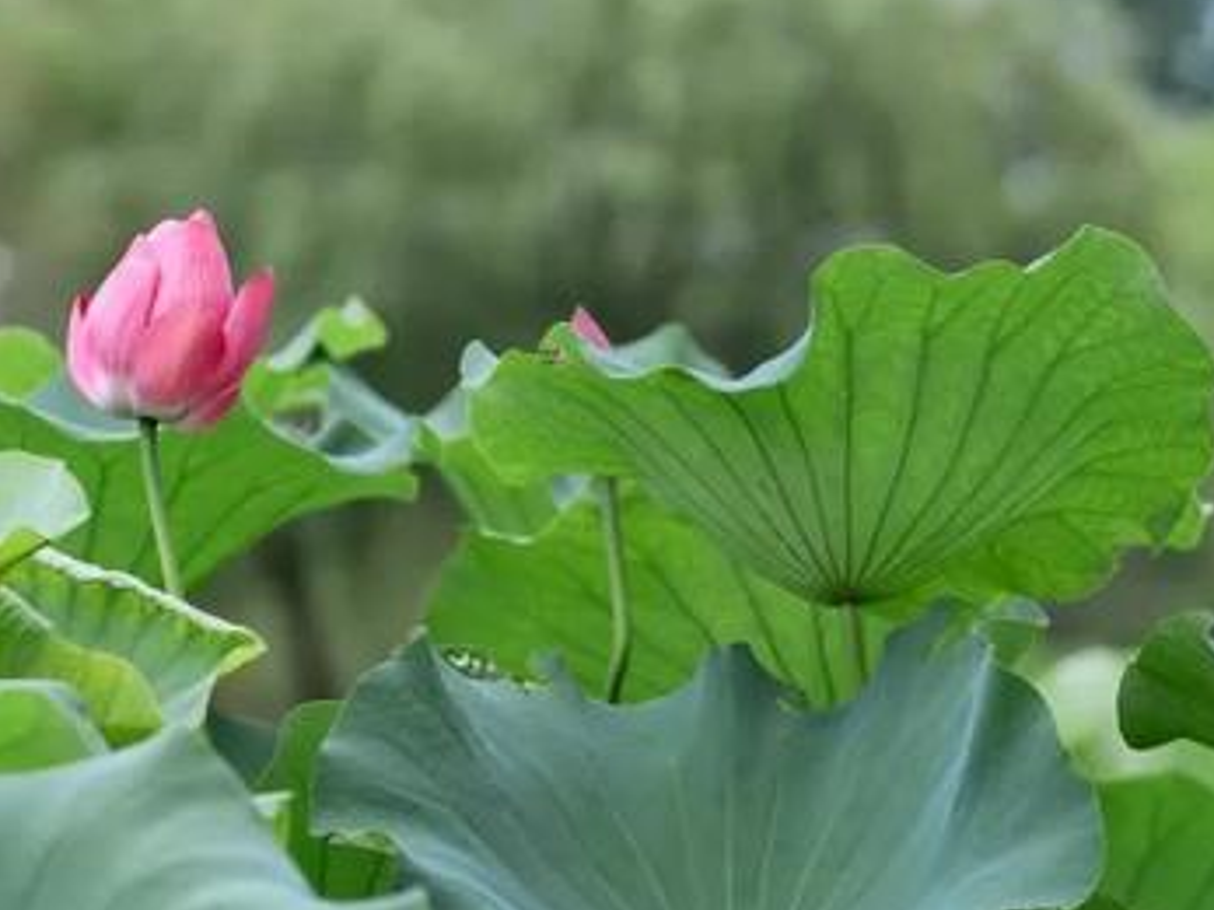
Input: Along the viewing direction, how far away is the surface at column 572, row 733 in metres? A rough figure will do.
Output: 3.0 metres.
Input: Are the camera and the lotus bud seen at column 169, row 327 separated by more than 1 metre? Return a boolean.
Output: True
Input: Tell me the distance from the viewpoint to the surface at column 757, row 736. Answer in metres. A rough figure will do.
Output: 3.0 metres.
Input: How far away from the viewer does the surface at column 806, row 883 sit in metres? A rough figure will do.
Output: 3.0 metres.
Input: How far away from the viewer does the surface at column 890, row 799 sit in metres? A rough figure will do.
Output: 3.0 metres.
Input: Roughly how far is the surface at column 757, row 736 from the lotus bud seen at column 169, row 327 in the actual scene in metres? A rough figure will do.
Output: 0.4 metres.
